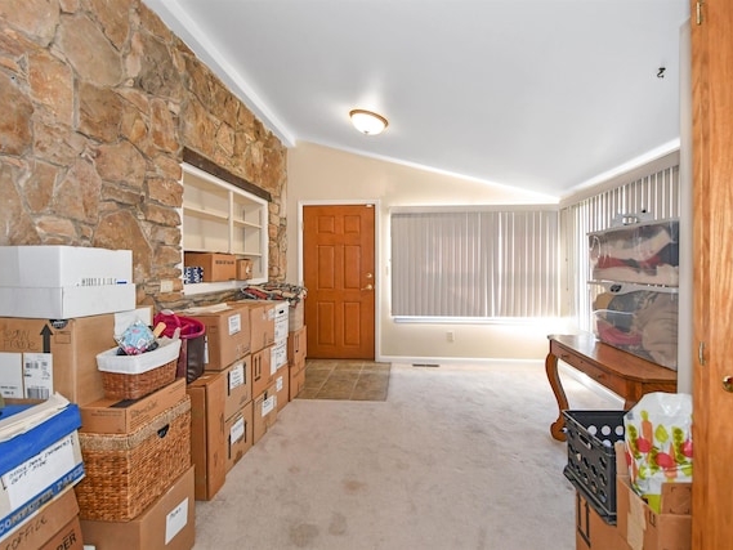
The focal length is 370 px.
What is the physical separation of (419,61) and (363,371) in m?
3.28

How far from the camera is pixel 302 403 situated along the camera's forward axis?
11.2 ft

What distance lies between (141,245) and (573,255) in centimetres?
438

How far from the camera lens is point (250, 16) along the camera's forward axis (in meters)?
2.24

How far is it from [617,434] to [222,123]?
11.3 feet

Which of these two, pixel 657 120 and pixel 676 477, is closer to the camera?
pixel 676 477

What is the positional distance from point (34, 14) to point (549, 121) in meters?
3.00

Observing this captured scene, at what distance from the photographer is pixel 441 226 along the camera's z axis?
476 centimetres

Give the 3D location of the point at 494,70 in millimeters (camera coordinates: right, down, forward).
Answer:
(754, -1220, 2266)

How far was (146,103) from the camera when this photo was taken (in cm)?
221

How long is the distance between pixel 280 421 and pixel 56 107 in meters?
2.49

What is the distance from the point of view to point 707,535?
1.18 metres

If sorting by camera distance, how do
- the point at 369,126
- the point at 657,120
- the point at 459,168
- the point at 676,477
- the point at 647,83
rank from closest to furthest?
the point at 676,477 < the point at 647,83 < the point at 657,120 < the point at 369,126 < the point at 459,168

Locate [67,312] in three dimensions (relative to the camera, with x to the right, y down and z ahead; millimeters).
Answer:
(-1045, 130, 1257)

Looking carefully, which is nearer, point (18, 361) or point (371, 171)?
point (18, 361)

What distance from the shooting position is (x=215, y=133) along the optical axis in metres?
3.01

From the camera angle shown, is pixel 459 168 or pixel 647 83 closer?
pixel 647 83

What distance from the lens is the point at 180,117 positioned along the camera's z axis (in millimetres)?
2551

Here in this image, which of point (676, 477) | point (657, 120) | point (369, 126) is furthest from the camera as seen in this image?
point (369, 126)

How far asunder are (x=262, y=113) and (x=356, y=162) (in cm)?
146

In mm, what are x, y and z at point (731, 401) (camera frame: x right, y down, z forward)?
(1103, 383, 1190)

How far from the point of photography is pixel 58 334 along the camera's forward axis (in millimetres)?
1261

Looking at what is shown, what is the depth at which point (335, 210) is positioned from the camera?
4.91 metres
